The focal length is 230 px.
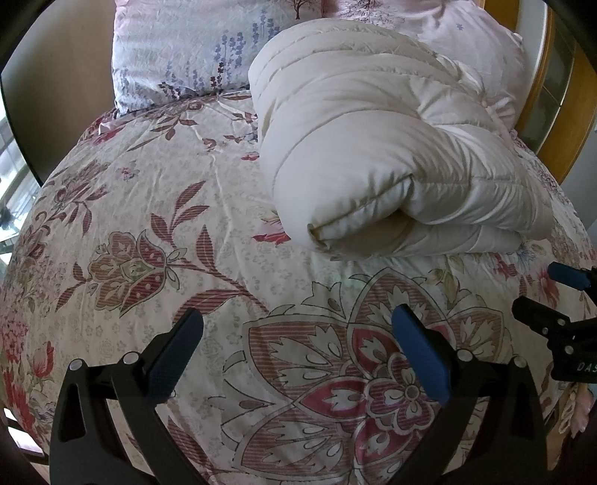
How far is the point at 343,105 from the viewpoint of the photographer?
8.9 centimetres

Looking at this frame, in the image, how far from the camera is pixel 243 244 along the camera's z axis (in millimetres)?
141

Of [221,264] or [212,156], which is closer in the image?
[221,264]

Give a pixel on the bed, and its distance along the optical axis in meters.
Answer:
(149,223), 0.150 meters

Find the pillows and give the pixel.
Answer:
(186, 56)

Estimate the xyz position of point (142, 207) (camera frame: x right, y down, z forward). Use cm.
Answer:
(-12.9, -2.8, 15.9)

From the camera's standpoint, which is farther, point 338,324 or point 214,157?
point 214,157

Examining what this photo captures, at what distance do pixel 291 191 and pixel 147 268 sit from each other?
0.363 ft

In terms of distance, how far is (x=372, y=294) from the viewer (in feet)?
0.41

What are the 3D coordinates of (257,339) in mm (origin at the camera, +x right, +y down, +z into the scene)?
(-19, 50, 108)

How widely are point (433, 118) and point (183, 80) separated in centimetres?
35.7

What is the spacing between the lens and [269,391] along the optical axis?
92 millimetres

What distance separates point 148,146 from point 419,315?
0.32 meters

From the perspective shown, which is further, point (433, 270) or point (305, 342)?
point (433, 270)

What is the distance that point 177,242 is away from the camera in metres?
0.14

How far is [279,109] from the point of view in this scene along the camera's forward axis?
116mm

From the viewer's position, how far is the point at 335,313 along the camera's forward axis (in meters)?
0.12

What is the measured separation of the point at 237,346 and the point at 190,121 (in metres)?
0.28

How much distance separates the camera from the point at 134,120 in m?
0.27
